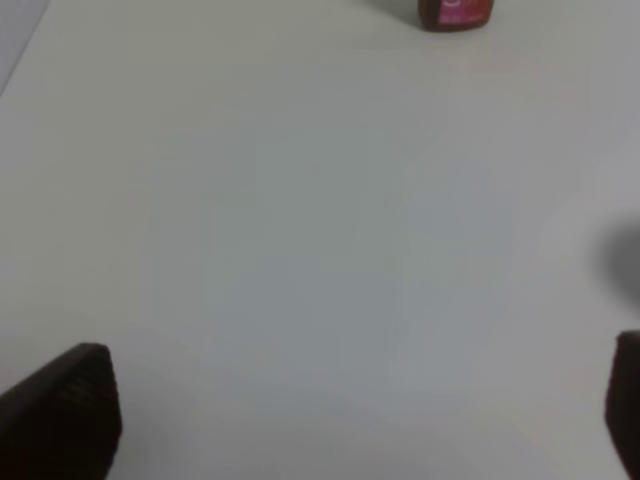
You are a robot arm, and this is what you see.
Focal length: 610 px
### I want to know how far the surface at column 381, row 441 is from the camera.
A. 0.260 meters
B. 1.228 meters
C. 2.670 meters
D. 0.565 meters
A.

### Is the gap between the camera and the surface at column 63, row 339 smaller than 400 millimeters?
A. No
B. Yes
B.

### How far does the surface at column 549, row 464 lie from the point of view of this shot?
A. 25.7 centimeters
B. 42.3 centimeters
A.

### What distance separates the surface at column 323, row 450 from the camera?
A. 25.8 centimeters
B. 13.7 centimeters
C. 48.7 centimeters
A.

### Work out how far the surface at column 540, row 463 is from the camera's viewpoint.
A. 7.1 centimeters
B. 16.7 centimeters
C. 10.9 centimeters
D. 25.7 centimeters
D.

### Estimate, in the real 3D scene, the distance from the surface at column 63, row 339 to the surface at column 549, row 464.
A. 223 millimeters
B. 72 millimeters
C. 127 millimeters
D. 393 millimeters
A.

